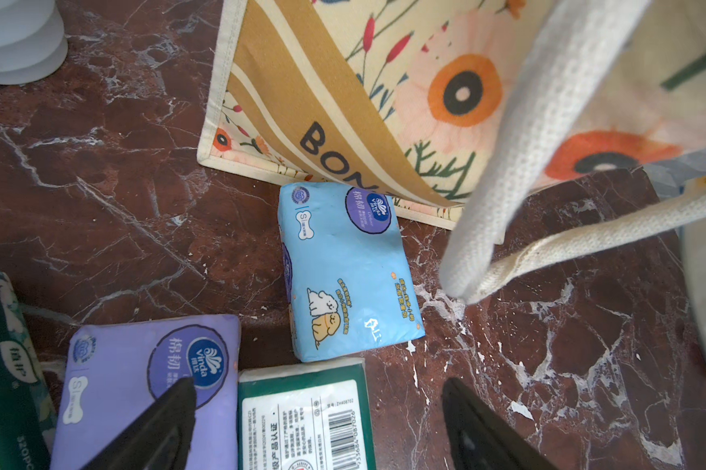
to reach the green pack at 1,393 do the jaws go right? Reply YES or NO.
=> NO.
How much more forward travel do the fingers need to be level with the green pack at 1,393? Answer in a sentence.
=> The green pack at 1,393 lies ahead of the gripper tips, along the gripper axis, by 3.8 centimetres.
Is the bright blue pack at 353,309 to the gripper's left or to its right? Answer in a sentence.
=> Measured against the claw, the bright blue pack at 353,309 lies right.
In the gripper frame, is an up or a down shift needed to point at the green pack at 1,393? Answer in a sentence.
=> In the gripper frame, the vertical direction toward the green pack at 1,393 is down.
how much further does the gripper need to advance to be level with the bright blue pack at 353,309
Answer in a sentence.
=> The axial distance from the jaws to the bright blue pack at 353,309 is 9.7 centimetres.
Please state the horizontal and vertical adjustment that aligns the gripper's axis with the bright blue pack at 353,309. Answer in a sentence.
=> In gripper coordinates, pointing the fingers straight at the bright blue pack at 353,309 calls for a shift of 2.4 centimetres right and 4.7 centimetres down.
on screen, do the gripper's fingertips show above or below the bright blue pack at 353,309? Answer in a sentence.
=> The gripper's fingertips appear below the bright blue pack at 353,309 in the picture.
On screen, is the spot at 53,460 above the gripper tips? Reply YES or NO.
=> NO.
